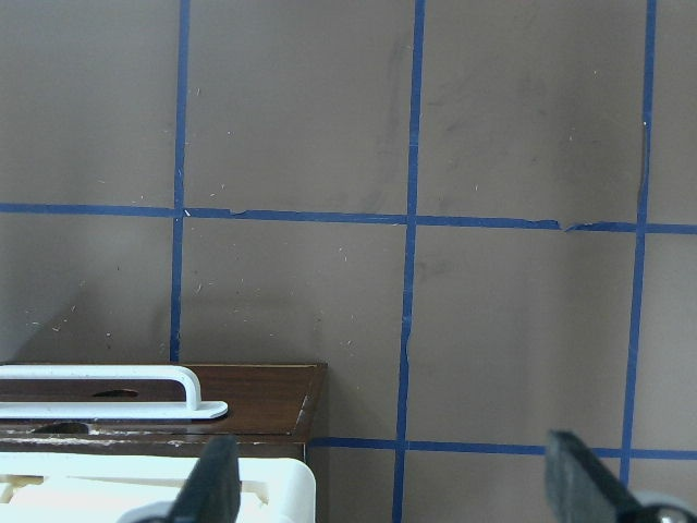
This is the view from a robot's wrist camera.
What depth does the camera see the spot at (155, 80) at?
Roughly 52.4 centimetres
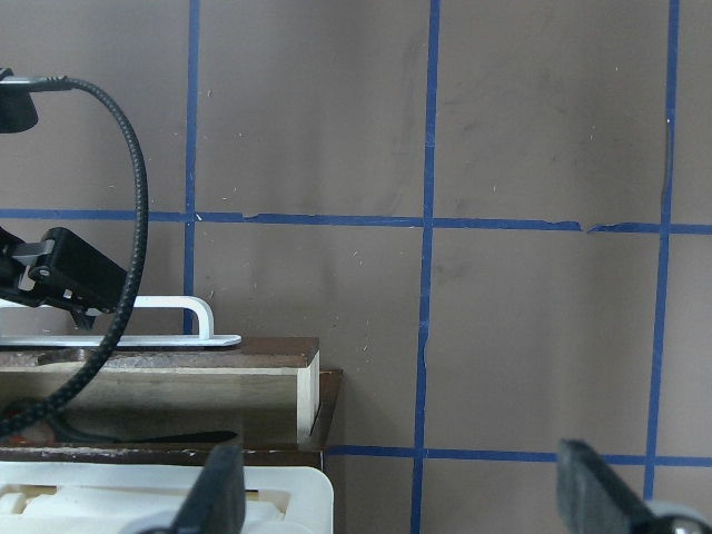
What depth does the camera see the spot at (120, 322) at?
Roughly 31.6 centimetres
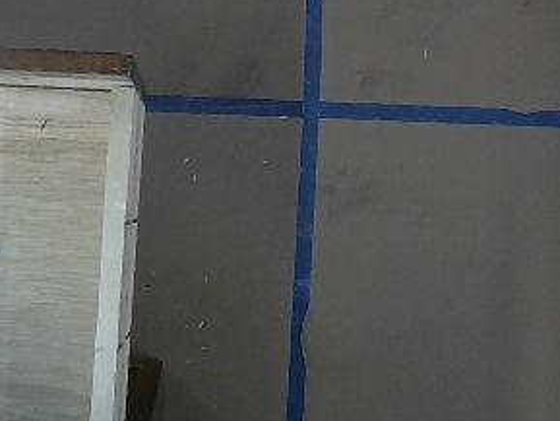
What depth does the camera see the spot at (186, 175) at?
Roughly 53.3 centimetres
